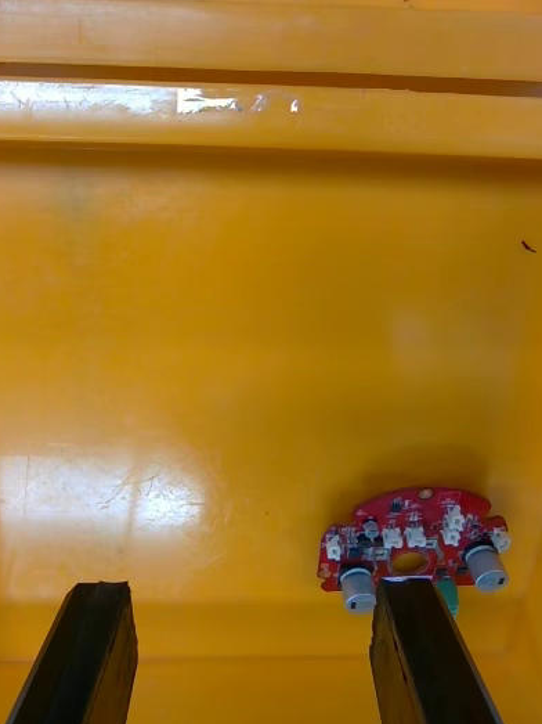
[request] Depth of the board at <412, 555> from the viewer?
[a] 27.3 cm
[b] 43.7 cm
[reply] a
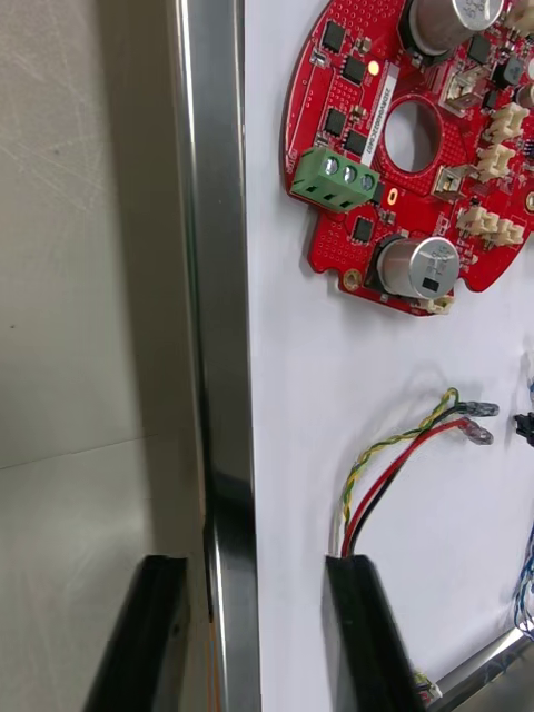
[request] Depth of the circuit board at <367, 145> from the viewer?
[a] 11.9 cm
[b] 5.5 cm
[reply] a
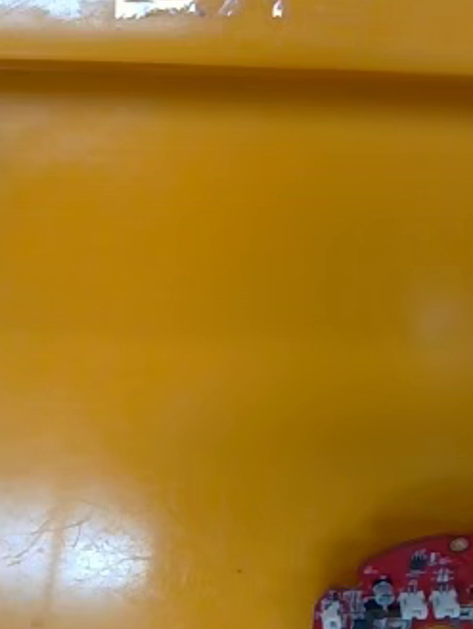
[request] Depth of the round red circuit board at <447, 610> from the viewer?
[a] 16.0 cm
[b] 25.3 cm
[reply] b
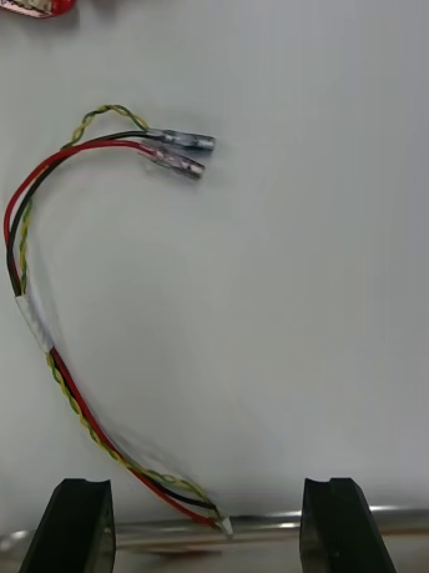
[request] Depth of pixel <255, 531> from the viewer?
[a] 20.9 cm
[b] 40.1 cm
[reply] a
